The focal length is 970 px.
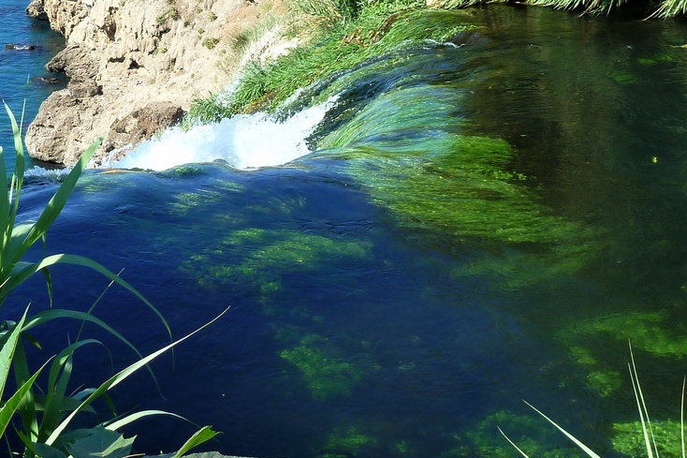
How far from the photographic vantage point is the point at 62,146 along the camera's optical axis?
29370 mm

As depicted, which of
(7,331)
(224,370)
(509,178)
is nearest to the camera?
(7,331)

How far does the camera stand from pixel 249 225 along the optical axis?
21.3 feet

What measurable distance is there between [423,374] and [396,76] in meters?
6.10

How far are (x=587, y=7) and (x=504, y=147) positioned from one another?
4.11m

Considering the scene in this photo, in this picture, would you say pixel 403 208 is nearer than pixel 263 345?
No

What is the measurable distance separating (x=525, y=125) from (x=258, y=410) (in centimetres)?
483

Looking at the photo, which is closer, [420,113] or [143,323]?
[143,323]

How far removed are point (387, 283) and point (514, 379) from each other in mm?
1101

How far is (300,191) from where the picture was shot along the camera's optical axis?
23.3ft

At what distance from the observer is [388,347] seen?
5.09 meters

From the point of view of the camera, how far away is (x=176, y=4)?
31.4m

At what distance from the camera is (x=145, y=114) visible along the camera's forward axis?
82.1 feet

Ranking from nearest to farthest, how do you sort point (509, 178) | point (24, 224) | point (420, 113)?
point (24, 224) < point (509, 178) < point (420, 113)

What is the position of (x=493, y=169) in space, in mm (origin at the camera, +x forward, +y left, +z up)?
(7670, -1166, 475)

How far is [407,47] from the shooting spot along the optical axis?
445 inches

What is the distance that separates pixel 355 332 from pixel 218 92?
18092mm

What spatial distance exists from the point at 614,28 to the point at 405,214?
528 centimetres

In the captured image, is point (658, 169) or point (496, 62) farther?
point (496, 62)

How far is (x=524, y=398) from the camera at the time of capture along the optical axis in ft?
15.8

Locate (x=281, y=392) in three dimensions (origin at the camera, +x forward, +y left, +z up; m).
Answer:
(4.61, 0.29, -0.75)

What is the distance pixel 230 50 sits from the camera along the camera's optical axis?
26.0 meters

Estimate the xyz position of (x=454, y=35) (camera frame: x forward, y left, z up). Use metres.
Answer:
(11.17, -1.28, 2.24)
